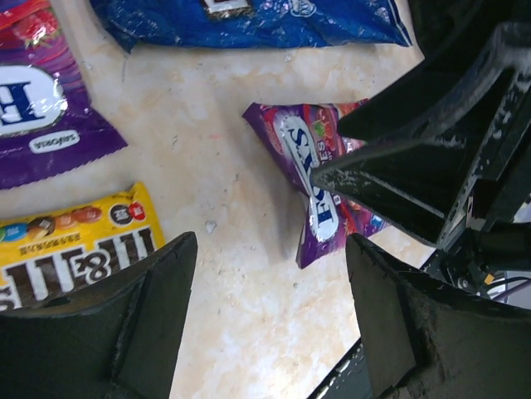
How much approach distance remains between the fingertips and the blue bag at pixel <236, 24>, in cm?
17.9 centimetres from the fingertips.
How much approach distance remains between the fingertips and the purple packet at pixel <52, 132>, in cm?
5.9 centimetres from the fingertips.
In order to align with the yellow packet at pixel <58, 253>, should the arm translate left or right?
Going by the photo, left.
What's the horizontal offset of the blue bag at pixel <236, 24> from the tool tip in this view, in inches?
For the blue bag at pixel <236, 24>: 1.1 inches left.
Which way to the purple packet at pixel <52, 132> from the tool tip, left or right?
I'd say left.
